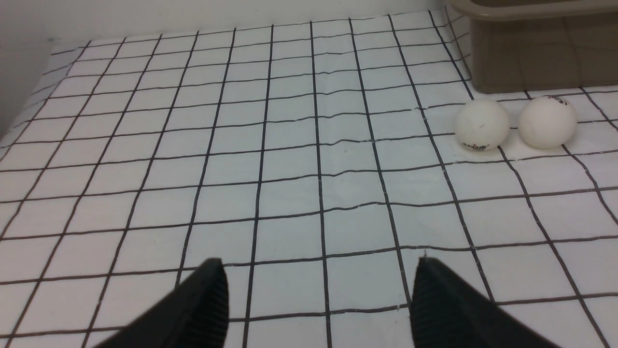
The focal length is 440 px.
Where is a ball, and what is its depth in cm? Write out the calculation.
Location: (548, 116)
Endpoints: (547, 95), (547, 148)
Apparent span = 148 − 95 = 53 px
Physical span ≈ 3.9 cm
Distance = focal length × physical span ÷ apparent span = 440 × 3.9 ÷ 53 = 32.4 cm
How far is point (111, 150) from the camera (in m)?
0.39
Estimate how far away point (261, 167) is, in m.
0.35
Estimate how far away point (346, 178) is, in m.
0.34
